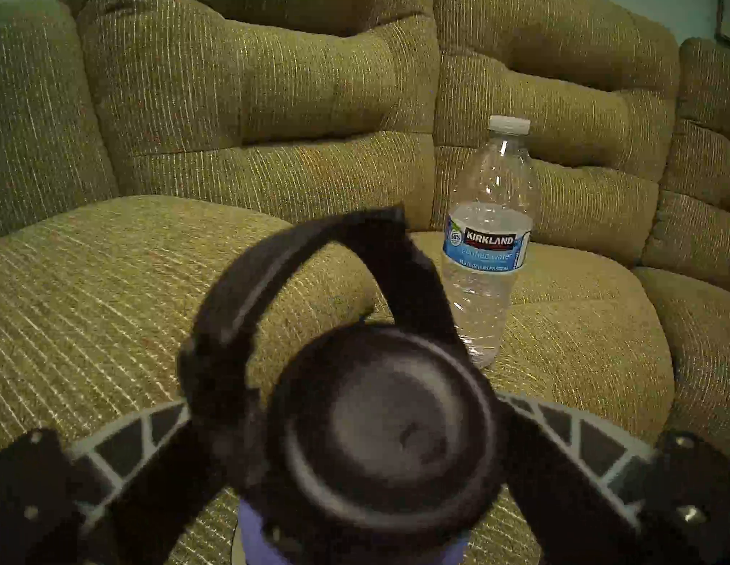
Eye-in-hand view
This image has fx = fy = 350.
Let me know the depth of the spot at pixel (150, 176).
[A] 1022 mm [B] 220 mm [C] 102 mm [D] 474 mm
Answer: [D] 474 mm
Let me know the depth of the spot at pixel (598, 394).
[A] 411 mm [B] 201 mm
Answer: [A] 411 mm
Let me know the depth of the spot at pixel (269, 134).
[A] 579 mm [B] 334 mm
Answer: [A] 579 mm
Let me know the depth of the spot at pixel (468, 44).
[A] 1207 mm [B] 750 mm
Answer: [B] 750 mm
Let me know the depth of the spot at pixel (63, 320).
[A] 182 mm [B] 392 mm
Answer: [A] 182 mm
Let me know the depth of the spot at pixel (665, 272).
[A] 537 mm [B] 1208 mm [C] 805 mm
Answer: [C] 805 mm
